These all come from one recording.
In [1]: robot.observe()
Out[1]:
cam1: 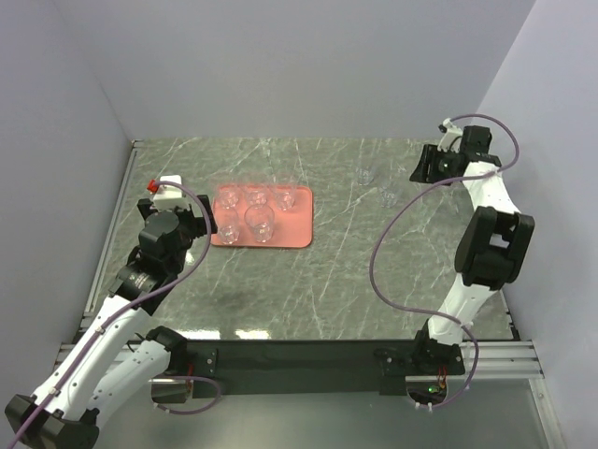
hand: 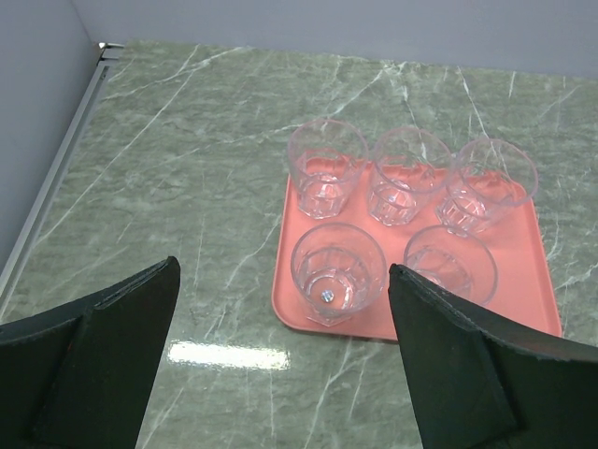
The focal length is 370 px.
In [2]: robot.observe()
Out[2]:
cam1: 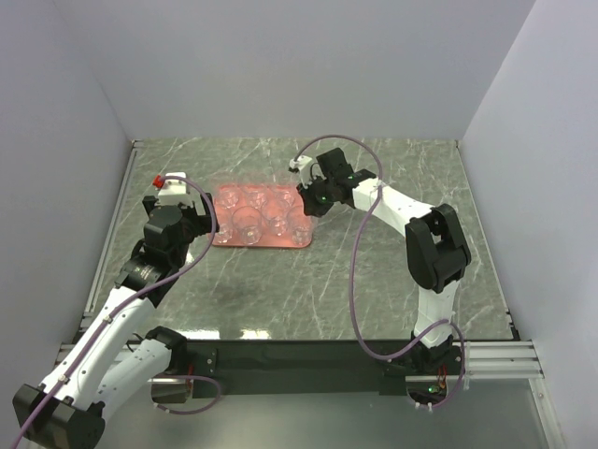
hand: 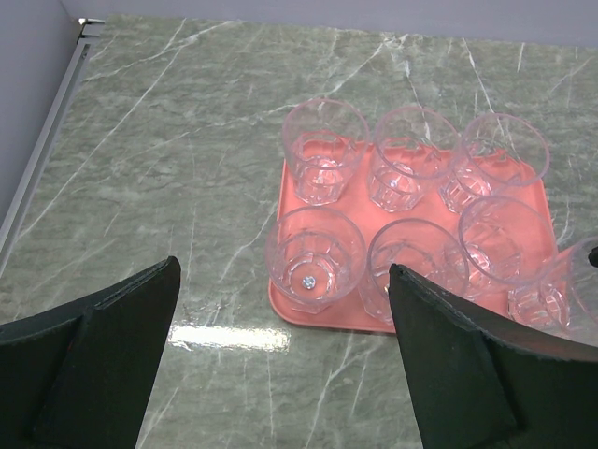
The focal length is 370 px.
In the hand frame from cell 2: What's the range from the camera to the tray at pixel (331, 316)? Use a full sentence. Along the camera's viewing axis, the tray at pixel (331, 316) is 36.6 centimeters out.
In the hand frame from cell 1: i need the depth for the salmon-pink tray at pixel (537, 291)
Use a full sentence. The depth of the salmon-pink tray at pixel (537, 291) is 40.8 centimeters.
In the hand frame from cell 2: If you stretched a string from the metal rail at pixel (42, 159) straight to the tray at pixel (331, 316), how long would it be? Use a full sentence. The metal rail at pixel (42, 159) and the tray at pixel (331, 316) sit about 39.9 centimeters from each other.
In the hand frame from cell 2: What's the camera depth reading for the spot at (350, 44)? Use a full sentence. Seen from the camera, the spot at (350, 44) lies at a depth of 53.2 centimeters.
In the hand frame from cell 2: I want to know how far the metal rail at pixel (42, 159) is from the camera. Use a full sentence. Relative to the camera, the metal rail at pixel (42, 159) sits at a depth of 44.9 centimeters.
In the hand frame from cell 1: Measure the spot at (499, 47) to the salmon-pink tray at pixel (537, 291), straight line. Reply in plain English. Straight-line distance, the spot at (499, 47) to the salmon-pink tray at pixel (537, 291): 38.4 centimeters.
